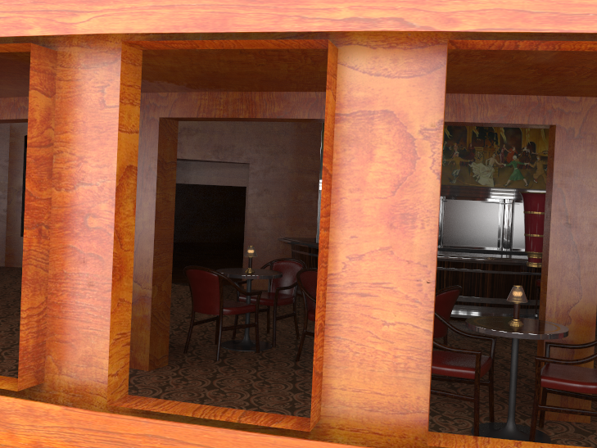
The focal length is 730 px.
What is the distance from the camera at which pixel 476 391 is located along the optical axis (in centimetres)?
447

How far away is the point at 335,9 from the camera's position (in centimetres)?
256

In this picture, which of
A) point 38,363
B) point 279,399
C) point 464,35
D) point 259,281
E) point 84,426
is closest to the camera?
point 464,35

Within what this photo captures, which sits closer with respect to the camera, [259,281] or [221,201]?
[259,281]

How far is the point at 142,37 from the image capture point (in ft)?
9.90

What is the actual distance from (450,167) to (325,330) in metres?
12.0

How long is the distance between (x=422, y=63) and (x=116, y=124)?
129cm

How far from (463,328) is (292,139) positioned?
17.2 feet

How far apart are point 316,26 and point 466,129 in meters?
12.3

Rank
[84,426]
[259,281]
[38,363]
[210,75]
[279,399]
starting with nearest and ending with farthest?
[84,426] → [38,363] → [210,75] → [279,399] → [259,281]

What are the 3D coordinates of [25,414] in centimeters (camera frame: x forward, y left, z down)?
(298, 110, 77)

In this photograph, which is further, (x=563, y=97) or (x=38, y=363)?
(x=563, y=97)

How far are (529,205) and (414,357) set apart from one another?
4.88 meters

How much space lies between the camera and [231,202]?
27.7m

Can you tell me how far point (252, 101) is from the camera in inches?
218

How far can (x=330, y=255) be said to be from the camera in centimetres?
281

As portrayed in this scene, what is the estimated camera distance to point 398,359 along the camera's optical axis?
2.75m

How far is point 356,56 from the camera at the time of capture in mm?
2763

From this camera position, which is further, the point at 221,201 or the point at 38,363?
the point at 221,201

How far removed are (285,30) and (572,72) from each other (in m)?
2.15

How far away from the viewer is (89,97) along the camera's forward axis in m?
3.11

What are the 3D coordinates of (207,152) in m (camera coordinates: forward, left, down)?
(13.73, 1.71, -1.34)

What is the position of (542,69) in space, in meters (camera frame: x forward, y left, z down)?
(4.00, -1.36, -0.87)
